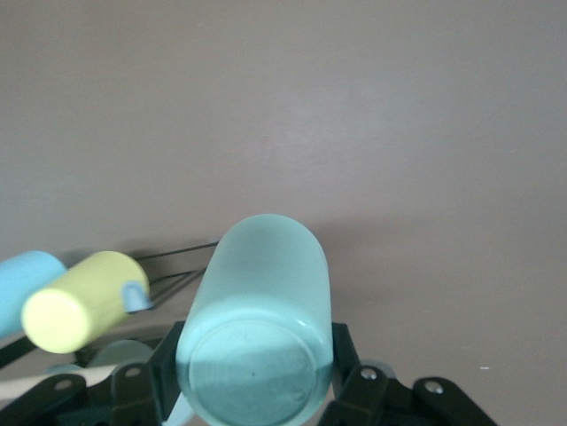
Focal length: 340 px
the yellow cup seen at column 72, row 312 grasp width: 6.2 cm
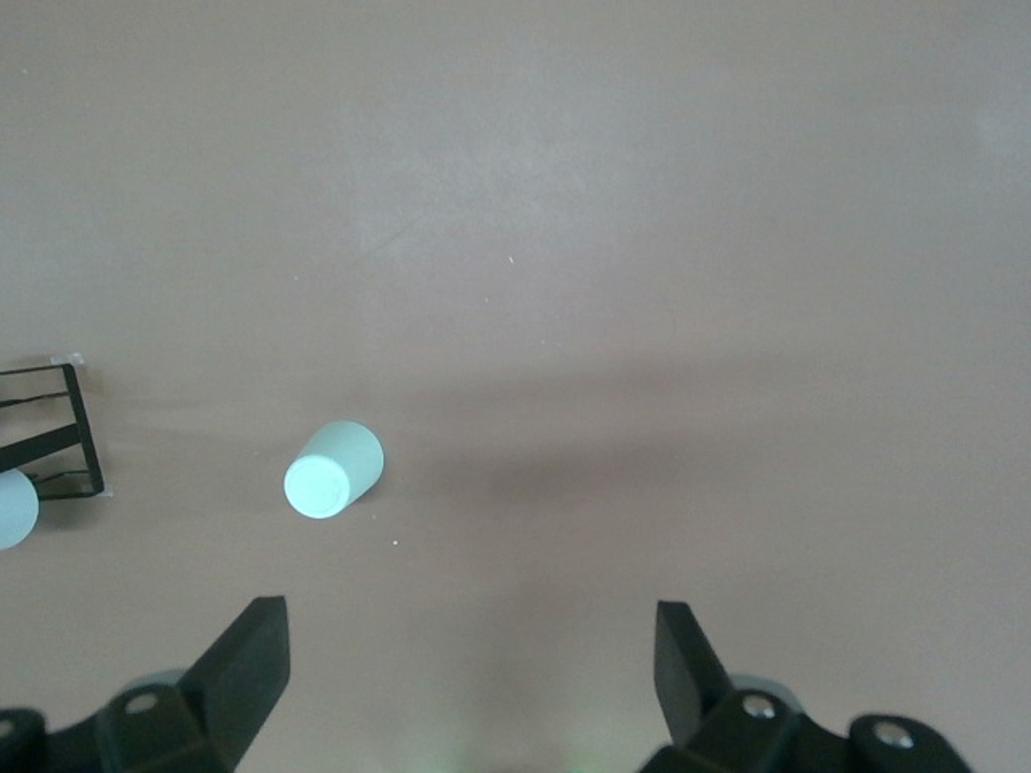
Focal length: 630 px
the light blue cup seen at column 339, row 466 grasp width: 6.4 cm
